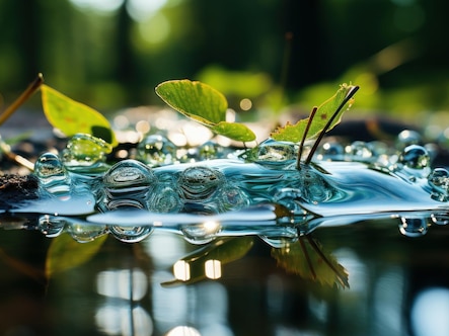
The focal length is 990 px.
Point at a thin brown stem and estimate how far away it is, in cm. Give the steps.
Position in the image: (330, 121)
Edge pixels: (305, 162), (355, 86)
Apparent size = sqrt((355 - 305)^2 + (162 - 86)^2) = 91 px
Physical size ≈ 2.5 cm
Depth = focal length * physical size / apparent size = 990 * 2.5 / 91 = 27.2 cm
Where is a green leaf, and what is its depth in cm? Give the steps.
Position in the image: (203, 106)
Edge pixels: (163, 82), (253, 139)
Apparent size = sqrt((253 - 163)^2 + (139 - 82)^2) = 107 px
Physical size ≈ 3.2 cm
Depth = focal length * physical size / apparent size = 990 * 3.2 / 107 = 29.6 cm
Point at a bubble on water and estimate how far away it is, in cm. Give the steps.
Position in the image: (129, 179)
Edge pixels: (103, 183), (154, 176)
Apparent size = sqrt((154 - 103)^2 + (183 - 176)^2) = 51 px
Physical size ≈ 1.5 cm
Depth = focal length * physical size / apparent size = 990 * 1.5 / 51 = 29.1 cm
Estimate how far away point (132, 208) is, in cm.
27.6
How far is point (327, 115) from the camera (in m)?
0.286
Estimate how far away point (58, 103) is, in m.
0.317
